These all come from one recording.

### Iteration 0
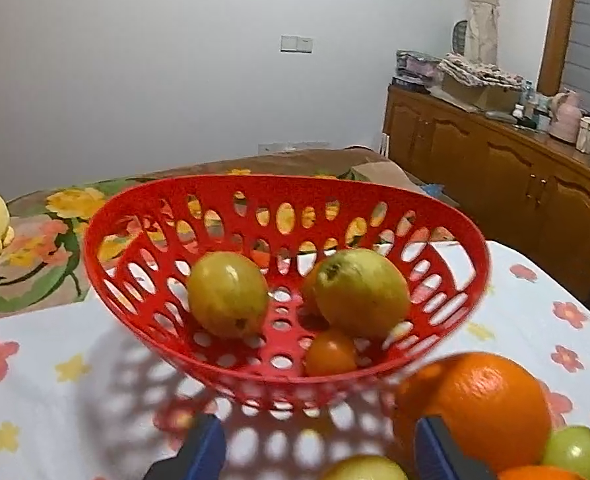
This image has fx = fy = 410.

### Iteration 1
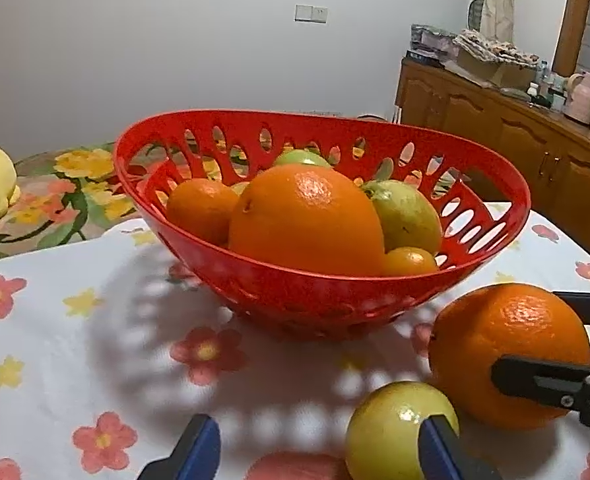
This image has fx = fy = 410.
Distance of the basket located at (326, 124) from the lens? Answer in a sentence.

From the viewpoint of this photo, the basket located at (326, 124) is 1 foot away.

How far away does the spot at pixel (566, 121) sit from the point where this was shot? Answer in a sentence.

The spot at pixel (566, 121) appears at a camera distance of 5 feet.

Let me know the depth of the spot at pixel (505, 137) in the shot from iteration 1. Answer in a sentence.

The distance between the lens and the spot at pixel (505, 137) in the shot from iteration 1 is 5 feet.

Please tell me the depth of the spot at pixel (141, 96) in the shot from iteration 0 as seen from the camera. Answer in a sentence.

By my estimate, the spot at pixel (141, 96) in the shot from iteration 0 is 6 feet from the camera.

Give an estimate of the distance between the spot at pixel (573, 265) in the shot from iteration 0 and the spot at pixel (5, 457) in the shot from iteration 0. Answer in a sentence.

A string stretched from the spot at pixel (573, 265) in the shot from iteration 0 to the spot at pixel (5, 457) in the shot from iteration 0 would measure 5 feet.

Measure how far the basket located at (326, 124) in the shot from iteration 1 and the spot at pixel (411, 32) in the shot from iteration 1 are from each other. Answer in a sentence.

Measured point to point, the basket located at (326, 124) in the shot from iteration 1 and the spot at pixel (411, 32) in the shot from iteration 1 are 7 feet apart.

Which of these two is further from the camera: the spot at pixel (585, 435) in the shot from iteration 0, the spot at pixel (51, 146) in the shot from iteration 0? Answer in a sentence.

Comparing how far the spot at pixel (585, 435) in the shot from iteration 0 and the spot at pixel (51, 146) in the shot from iteration 0 are from the camera, the farther is the spot at pixel (51, 146) in the shot from iteration 0.

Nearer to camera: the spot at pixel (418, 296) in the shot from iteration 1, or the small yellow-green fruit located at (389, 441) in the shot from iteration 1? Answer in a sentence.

For the spot at pixel (418, 296) in the shot from iteration 1 versus the small yellow-green fruit located at (389, 441) in the shot from iteration 1, closer to the camera is the small yellow-green fruit located at (389, 441) in the shot from iteration 1.

